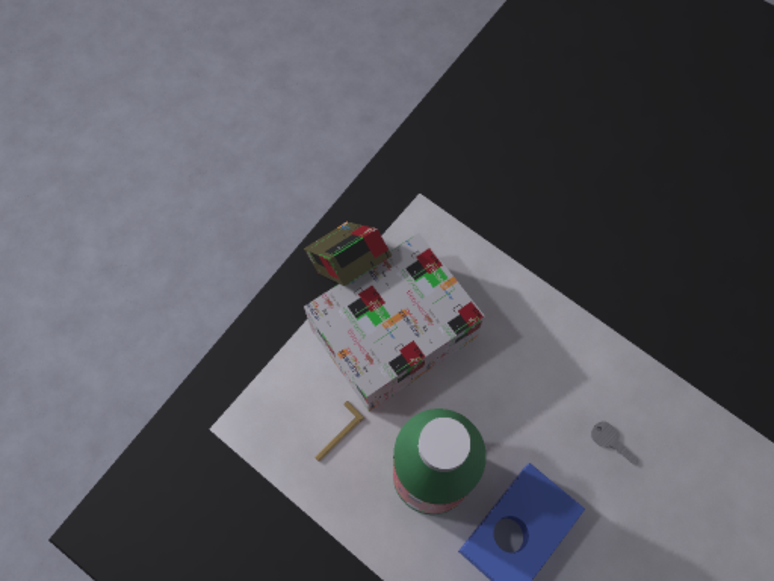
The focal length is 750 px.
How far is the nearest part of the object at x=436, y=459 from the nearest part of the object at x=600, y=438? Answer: approx. 0.098 meters
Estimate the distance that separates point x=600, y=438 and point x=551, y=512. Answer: approx. 0.076 meters
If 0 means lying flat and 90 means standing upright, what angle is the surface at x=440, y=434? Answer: approx. 0°
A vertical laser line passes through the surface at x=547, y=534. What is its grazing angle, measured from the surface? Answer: approx. 90°
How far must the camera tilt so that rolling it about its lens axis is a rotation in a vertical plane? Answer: approx. 69°
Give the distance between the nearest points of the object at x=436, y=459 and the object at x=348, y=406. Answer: approx. 0.038 meters
